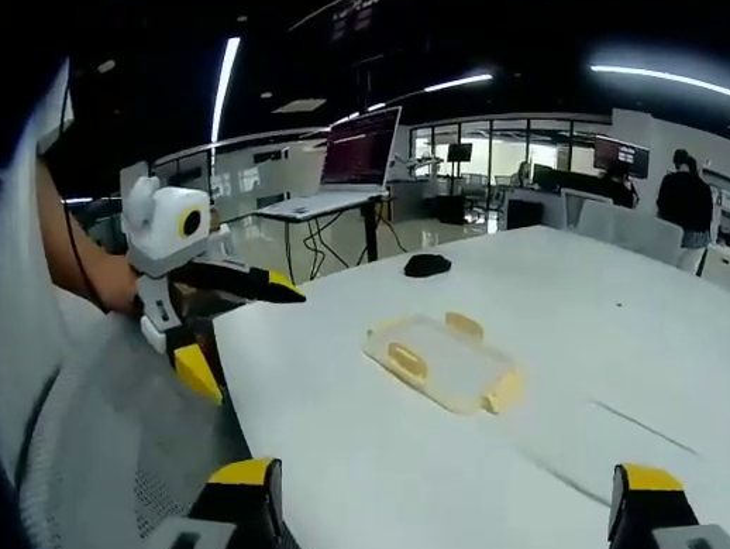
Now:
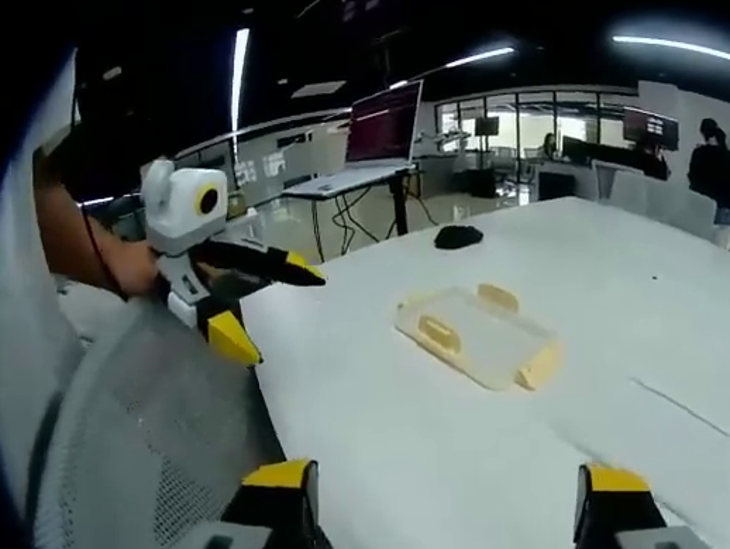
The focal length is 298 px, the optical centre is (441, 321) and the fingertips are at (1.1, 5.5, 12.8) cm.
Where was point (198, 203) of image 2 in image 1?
[181, 225]
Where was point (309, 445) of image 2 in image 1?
[276, 453]
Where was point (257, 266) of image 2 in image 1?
[238, 286]
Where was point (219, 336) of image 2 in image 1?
[184, 368]
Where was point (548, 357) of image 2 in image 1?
[512, 382]
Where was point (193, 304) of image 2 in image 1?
[163, 331]
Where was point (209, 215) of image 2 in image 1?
[191, 237]
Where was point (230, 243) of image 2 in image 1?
[211, 264]
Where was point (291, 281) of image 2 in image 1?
[271, 300]
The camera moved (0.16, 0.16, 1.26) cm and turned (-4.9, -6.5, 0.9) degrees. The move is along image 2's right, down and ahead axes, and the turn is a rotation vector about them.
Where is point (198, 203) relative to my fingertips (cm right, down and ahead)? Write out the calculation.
In image 1: (181, 225)
Lens distortion: too large to triangulate
Depth by eye ≈ 16.8 cm
Right of the camera ≈ -20.0 cm
Down from the camera ≈ -9.6 cm
Offset = (right, down, depth) - fingertips = (-20.0, -9.6, 16.8) - (1.1, 5.5, 12.8) = (-21.1, -15.1, 4.0) cm
Between the fingers? no
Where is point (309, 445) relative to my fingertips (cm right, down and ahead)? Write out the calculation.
In image 1: (276, 453)
Lens distortion: too large to triangulate
Depth by eye ≈ 22.0 cm
Right of the camera ≈ -11.3 cm
Down from the camera ≈ 10.6 cm
Offset = (right, down, depth) - fingertips = (-11.3, 10.6, 22.0) - (1.1, 5.5, 12.8) = (-12.4, 5.1, 9.2) cm
Between the fingers? no
